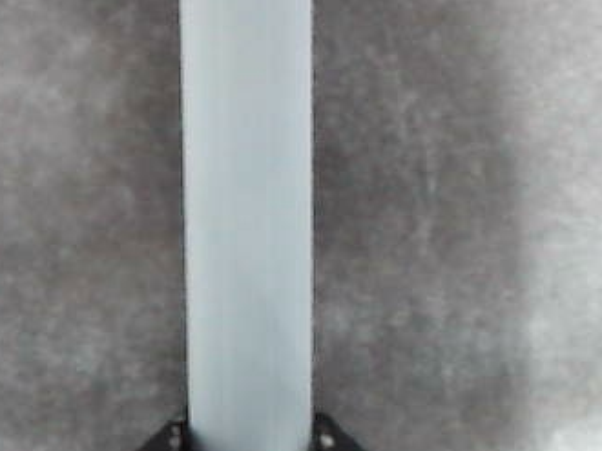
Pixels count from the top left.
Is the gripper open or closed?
Open, at least partly
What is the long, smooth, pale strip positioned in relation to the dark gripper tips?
The pale strip is between the two dark gripper tips at the bottom of the view.
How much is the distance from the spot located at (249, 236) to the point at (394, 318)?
About 1.5 in.
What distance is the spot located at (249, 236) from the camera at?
About 4.3 in.
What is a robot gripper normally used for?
It is normally used for grasping and holding objects.
